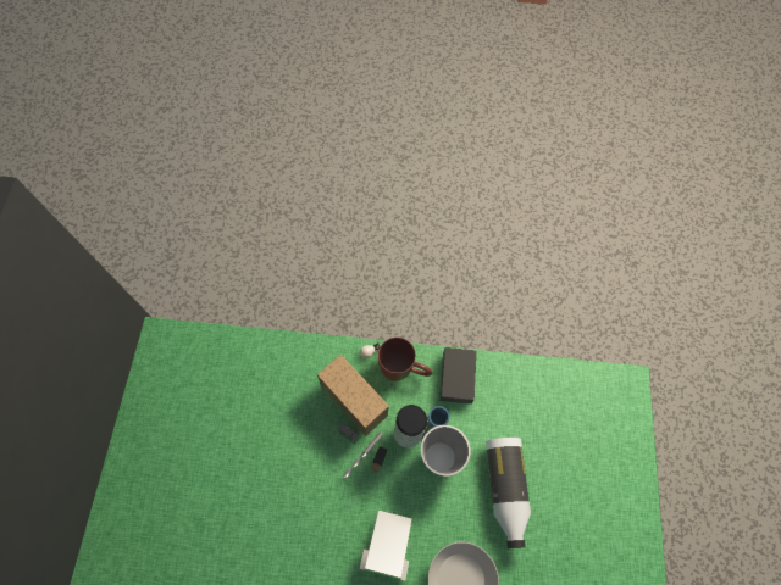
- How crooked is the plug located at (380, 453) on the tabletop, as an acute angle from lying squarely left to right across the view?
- 69 deg
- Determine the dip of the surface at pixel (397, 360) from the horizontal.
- 0 deg
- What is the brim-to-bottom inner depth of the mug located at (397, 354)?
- 69 millimetres
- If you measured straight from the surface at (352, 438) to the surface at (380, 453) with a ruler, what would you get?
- 67 millimetres
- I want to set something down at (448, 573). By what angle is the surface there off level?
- 0 deg
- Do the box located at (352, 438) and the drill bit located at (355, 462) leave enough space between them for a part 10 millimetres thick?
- Yes
